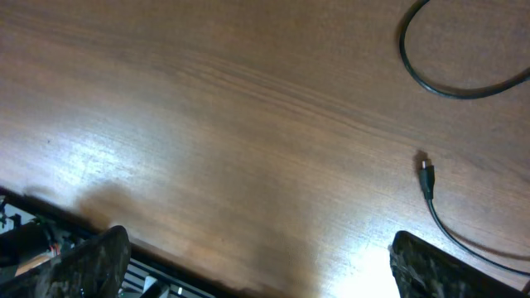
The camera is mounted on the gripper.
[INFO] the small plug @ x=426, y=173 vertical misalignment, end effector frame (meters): down: 0.10
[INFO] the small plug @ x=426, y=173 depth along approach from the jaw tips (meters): 0.22
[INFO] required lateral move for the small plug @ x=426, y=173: right
